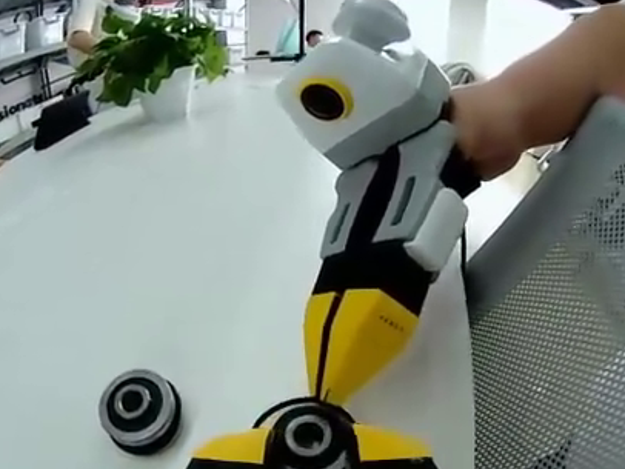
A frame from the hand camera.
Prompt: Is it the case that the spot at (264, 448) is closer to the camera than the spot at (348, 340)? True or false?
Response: true

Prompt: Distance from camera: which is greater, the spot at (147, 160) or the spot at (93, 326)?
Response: the spot at (147, 160)

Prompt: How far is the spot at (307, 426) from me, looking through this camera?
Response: 11.8 cm

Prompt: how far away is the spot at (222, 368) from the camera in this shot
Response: 16.4 cm

